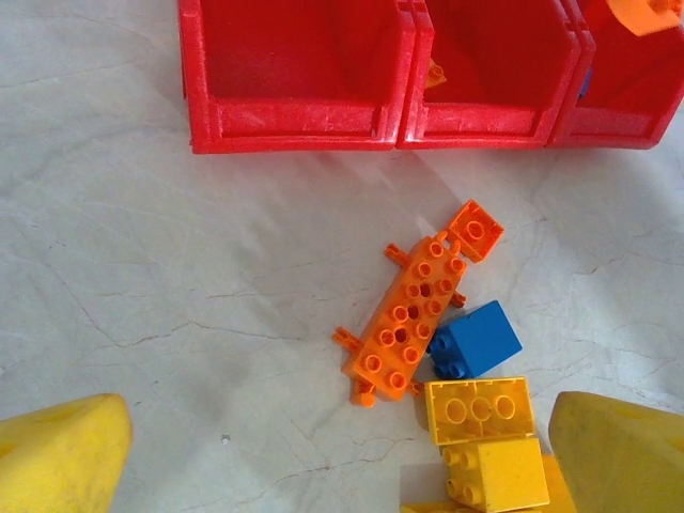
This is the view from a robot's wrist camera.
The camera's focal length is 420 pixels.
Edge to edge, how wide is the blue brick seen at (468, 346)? Roughly 3.2 centimeters.
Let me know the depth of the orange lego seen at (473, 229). It's 28.2 centimeters away.
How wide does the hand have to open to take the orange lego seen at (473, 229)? I'd put it at 3.2 centimeters.
